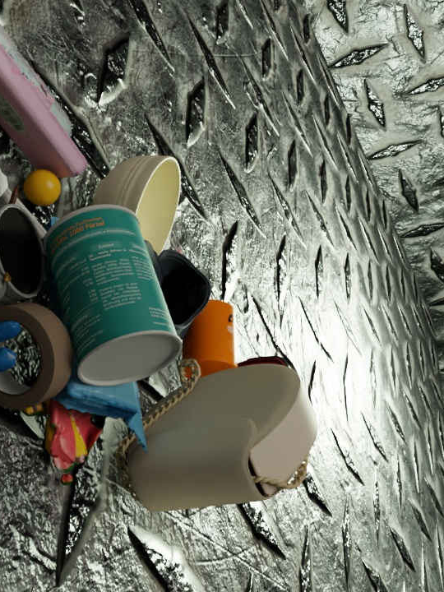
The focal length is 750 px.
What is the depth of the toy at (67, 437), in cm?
75.8
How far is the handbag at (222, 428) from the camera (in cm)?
87.4
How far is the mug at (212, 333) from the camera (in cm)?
108.8
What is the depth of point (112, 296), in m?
0.674
